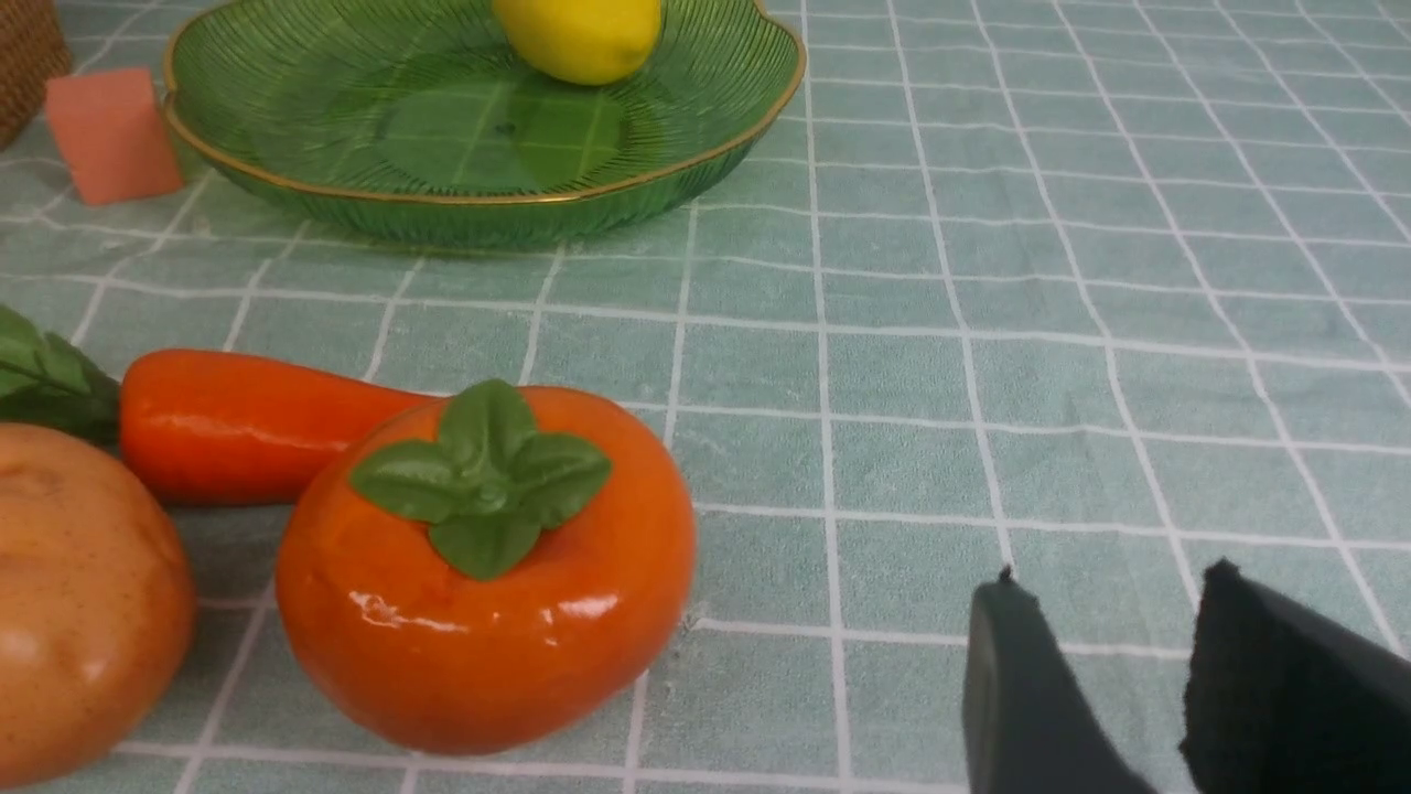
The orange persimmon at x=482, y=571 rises 62 mm from the table.
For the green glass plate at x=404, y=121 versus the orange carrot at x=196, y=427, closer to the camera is the orange carrot.
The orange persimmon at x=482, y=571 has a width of 88 mm.
